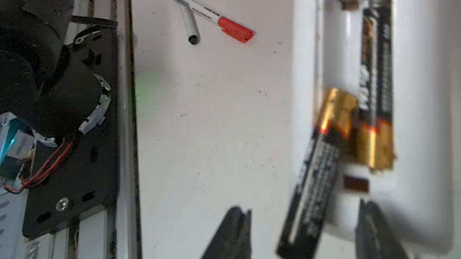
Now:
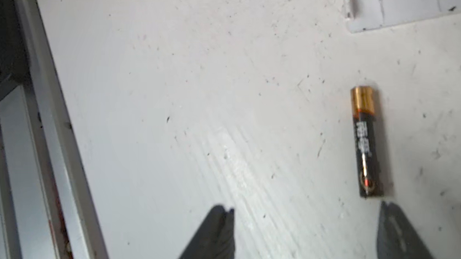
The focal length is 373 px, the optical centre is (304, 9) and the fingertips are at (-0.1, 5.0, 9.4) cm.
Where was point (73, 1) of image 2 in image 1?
[168, 146]
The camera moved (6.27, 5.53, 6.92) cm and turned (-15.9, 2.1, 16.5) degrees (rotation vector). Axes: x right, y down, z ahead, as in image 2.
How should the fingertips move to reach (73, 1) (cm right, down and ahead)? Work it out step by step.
In image 1: (168, 146)
Lens distortion: small
Without the rotation = (168, 146) rotated by (15.9, -2.1, -16.5) degrees = (191, 71)
Disparity in x = 191 - 73 = 118 px
Pixels from centre = 191 - 304 = -113 px
Depth = (focal length * move right - pixels from centre * move ahead) / disparity = (373 * 6.27 - (-113) * 6.92) / 118 = (2338.71 - (-781.96)) / 118 = 3120.67 / 118 = 26.4 cm
Right of the camera ~ -16.5 cm
Down from the camera ~ -0.5 cm
Offset = (right, down, depth) - fingertips = (-16.5, -0.5, 26.4) - (-0.1, 5.0, 9.4) = (-16.4, -5.5, 17.0) cm
Between the fingers? no
